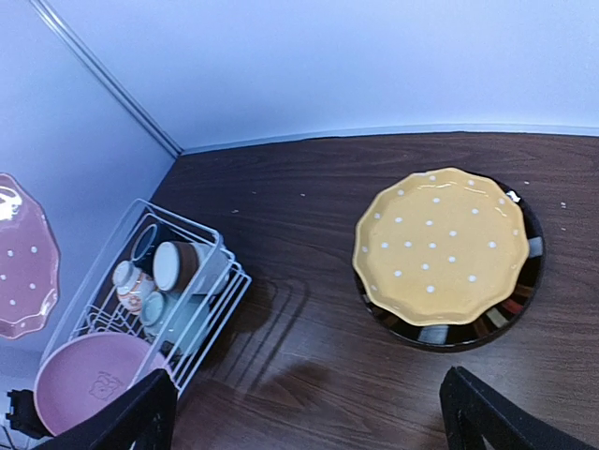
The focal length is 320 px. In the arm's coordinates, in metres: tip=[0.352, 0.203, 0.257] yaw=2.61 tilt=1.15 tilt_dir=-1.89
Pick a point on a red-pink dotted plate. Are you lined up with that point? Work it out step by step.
Red-pink dotted plate: pixel (30, 257)
Where the gripper would land if lowered straight down: (416, 418)
Offset right in the picture ≈ -0.319 m
Offset up in the picture ≈ 0.119 m
Picture right, in the arm's axes = (cos(yaw), sin(yaw)) = (cos(2.61), sin(2.61)) = (-0.862, 0.507)
Picture up, in the arm's axes = (-sin(yaw), cos(yaw)) = (-0.507, -0.862)
Move = offset right · picture right + offset up · picture up = -0.319 · (-0.862, 0.507) + 0.119 · (-0.507, -0.862) = (0.215, -0.264) m
Target = tip + move = (0.352, 0.203) + (0.215, -0.264) = (0.567, -0.061) m
Length of the move = √(0.215² + (-0.264)²) = 0.340 m
Lined up (within 0.02 m)? 0.340 ≥ 0.02, so no
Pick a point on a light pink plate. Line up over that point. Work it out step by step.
Light pink plate: pixel (92, 369)
Where the gripper would land if lowered straight down: (416, 418)
Offset right in the picture ≈ -0.349 m
Offset up in the picture ≈ 0.039 m
Picture right, in the arm's axes = (cos(yaw), sin(yaw)) = (cos(2.61), sin(2.61)) = (-0.862, 0.507)
Picture up, in the arm's axes = (-sin(yaw), cos(yaw)) = (-0.507, -0.862)
Move = offset right · picture right + offset up · picture up = -0.349 · (-0.862, 0.507) + 0.039 · (-0.507, -0.862) = (0.281, -0.211) m
Target = tip + move = (0.352, 0.203) + (0.281, -0.211) = (0.633, -0.008) m
Length of the move = √(0.281² + (-0.211)²) = 0.351 m
Lined up before the move (within 0.02 m)? 0.351 ≥ 0.02, so no
